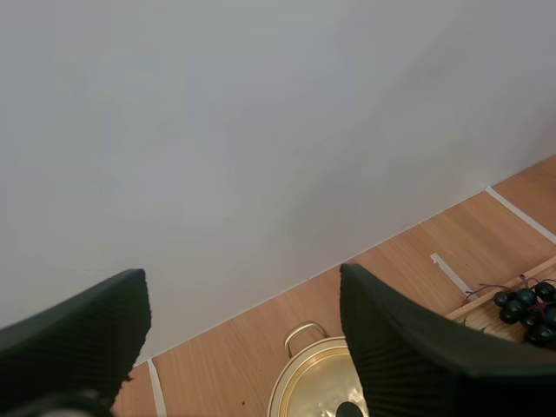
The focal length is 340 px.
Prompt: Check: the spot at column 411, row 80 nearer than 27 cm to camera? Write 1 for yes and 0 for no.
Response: 0

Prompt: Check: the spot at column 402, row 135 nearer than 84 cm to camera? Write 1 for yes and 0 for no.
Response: 1

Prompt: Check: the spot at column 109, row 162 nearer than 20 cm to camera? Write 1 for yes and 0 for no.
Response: 0

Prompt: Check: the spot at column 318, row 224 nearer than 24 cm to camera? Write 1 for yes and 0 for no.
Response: 0

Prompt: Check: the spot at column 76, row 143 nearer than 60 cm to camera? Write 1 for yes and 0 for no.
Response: 1

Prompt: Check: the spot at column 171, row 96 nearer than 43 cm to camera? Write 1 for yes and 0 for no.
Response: 1

